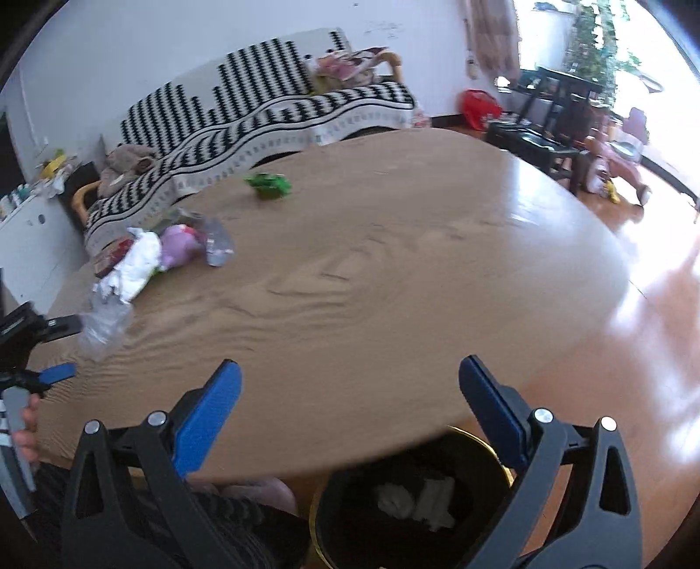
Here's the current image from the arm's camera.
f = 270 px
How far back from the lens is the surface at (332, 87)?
roughly 112.2 cm
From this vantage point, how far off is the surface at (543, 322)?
roughly 16.2 cm
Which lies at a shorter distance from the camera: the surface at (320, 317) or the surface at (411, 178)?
the surface at (320, 317)
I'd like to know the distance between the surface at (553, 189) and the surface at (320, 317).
roughly 34.6 cm
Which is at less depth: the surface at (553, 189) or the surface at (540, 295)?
the surface at (540, 295)
